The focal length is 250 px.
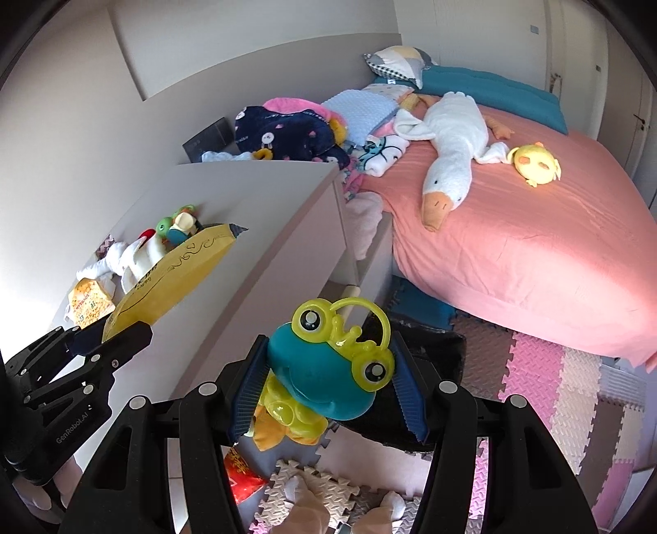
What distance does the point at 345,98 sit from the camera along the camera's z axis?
848 millimetres

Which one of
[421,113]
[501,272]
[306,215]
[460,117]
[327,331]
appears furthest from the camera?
[421,113]

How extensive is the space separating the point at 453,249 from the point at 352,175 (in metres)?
0.369

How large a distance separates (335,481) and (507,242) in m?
0.923

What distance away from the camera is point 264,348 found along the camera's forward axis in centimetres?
10.4

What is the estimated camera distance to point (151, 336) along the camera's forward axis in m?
0.135

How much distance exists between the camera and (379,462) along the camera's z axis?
67.0cm

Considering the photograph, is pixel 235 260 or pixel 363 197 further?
pixel 363 197

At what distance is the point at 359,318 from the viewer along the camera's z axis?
2.287 ft

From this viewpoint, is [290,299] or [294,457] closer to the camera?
[290,299]

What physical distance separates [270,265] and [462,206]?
0.597 meters

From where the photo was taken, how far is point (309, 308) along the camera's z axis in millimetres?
108

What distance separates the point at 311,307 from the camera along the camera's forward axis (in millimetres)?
108

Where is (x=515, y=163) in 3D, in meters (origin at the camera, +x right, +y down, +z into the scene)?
(0.708, -0.428, 0.687)

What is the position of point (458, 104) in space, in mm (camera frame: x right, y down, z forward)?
(532, -700, 744)

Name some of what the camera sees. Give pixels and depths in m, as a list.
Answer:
- red packet (242, 477): 0.643 m
- plush goose (448, 152): 0.656 m
- pink bed (534, 230): 0.546 m
- black bin (449, 357): 0.687 m

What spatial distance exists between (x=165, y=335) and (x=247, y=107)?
651 mm

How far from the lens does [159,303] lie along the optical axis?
0.127 meters
